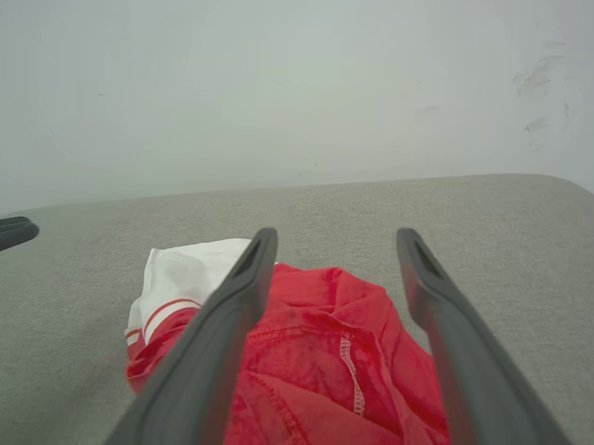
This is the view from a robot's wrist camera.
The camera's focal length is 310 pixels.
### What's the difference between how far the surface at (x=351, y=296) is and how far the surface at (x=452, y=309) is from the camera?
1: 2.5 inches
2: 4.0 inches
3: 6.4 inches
3: 6.4 inches

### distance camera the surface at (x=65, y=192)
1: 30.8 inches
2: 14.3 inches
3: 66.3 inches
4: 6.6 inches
1: 30.8 inches

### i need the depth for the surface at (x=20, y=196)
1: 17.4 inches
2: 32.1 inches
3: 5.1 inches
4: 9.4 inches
2: 32.1 inches

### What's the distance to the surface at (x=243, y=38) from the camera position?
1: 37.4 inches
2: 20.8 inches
2: 20.8 inches

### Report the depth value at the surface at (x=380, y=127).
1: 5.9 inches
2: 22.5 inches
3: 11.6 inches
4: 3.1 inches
2: 22.5 inches

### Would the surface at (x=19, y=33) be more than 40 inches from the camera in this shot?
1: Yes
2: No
2: No

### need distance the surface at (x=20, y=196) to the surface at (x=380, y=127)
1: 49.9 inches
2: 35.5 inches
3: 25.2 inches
2: 35.5 inches

